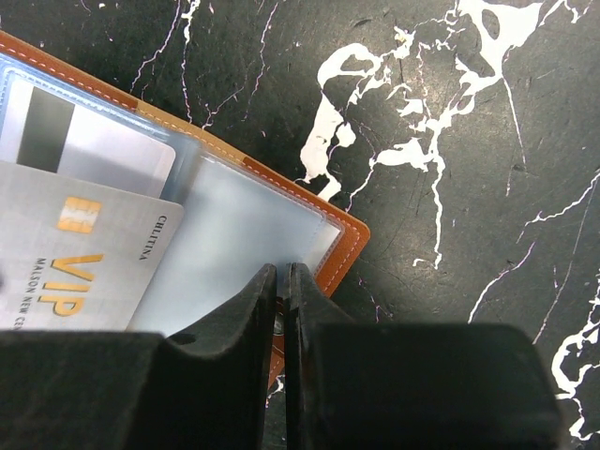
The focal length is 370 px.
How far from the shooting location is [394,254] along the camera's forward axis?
14.9cm

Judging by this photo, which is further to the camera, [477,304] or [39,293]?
[477,304]

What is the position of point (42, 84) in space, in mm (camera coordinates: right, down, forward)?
(-85, -48, 121)

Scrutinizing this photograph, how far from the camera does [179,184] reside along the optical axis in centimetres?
13.8

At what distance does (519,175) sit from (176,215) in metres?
0.124

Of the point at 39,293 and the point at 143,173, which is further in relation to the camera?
the point at 143,173

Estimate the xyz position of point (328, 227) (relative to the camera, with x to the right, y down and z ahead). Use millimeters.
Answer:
(11, 0, 143)

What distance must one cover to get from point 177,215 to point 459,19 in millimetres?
115

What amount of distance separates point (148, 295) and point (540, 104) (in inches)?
6.48

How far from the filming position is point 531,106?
127 mm

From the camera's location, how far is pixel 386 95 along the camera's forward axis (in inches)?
5.17

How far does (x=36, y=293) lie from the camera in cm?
10.6

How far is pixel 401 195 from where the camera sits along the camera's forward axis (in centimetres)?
14.2

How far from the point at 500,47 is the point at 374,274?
0.305 feet

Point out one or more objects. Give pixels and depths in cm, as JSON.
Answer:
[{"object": "silver VIP card", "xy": [80, 272], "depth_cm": 11.1}]

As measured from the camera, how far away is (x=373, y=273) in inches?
6.01

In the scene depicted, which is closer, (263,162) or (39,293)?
(39,293)

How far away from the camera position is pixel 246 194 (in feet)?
0.466
